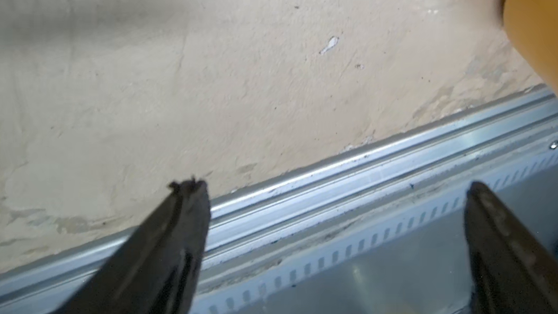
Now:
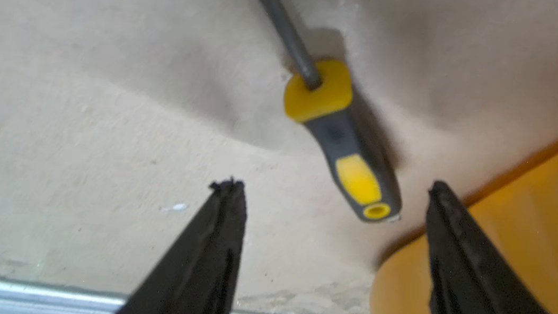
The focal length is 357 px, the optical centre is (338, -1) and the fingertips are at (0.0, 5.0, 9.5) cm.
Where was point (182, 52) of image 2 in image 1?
out of view
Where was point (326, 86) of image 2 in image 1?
out of view
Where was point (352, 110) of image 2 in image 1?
out of view
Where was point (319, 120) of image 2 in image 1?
out of view
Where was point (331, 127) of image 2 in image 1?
out of view
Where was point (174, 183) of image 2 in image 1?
[319, 20]
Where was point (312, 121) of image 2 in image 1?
out of view
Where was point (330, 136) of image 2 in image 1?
out of view
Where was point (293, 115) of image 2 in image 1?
out of view
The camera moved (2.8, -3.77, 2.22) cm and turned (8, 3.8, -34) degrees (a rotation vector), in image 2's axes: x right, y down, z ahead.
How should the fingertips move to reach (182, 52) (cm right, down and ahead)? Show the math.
Match in image 1: out of view, so can't triangulate
Depth ≈ 8.4 cm
Right of the camera = (x - centre x) · depth / focal length = (182 - 338) · 8.4 / 357 = -3.7 cm
Down from the camera = (y - centre y) · depth / focal length = (52 - (-1)) · 8.4 / 357 = 1.2 cm
From the fingertips = (right, down, depth) - fingertips = (-3.7, 1.2, 8.4) - (0.0, 5.0, 9.5) = (-3.7, -3.8, -1.1) cm
Between the fingers? no
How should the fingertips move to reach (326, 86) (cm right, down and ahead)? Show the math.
Match in image 1: out of view, so can't triangulate
Depth ≈ 8.2 cm
Right of the camera = (x - centre x) · depth / focal length = (326 - 338) · 8.2 / 357 = -0.3 cm
Down from the camera = (y - centre y) · depth / focal length = (86 - (-1)) · 8.2 / 357 = 2.0 cm
From the fingertips = (right, down, depth) - fingertips = (-0.3, 2.0, 8.2) - (0.0, 5.0, 9.5) = (-0.3, -3.0, -1.3) cm
Between the fingers? no
